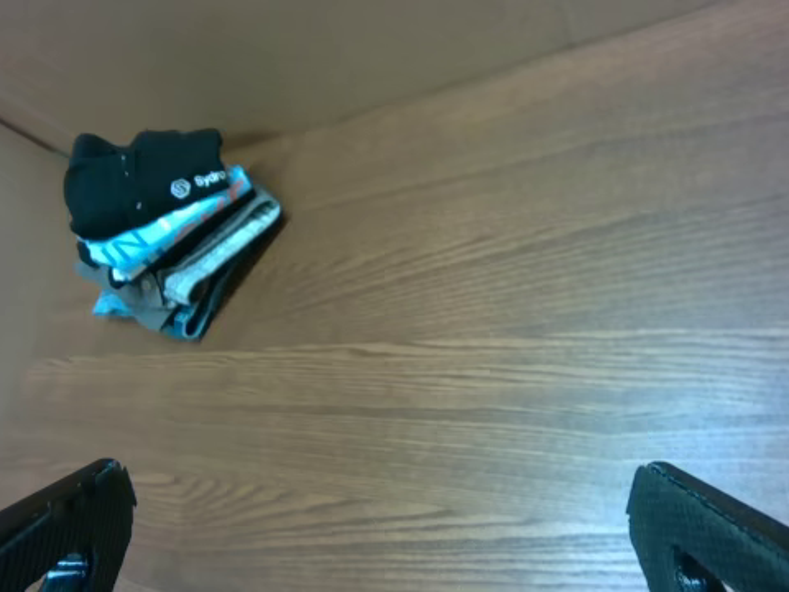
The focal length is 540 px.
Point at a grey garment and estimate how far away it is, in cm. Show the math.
Pixel: (250, 221)
Edge pixels: (168, 299), (271, 196)
Span in the image = sqrt((271 - 168)^2 + (299 - 196)^2) = 146 px
Real span: about 19.6 cm
Distance from the camera = focal length * real span / span in the image = 540 * 19.6 / 146 = 72.5 cm
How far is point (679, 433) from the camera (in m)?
0.41
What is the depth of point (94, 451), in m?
0.75
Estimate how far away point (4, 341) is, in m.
0.91
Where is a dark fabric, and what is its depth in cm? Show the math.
Pixel: (119, 178)
Edge pixels: (64, 187), (227, 182)
Span in the image = sqrt((227 - 64)^2 + (187 - 182)^2) = 163 px
Real span: about 20.5 cm
Distance from the camera = focal length * real span / span in the image = 540 * 20.5 / 163 = 67.9 cm
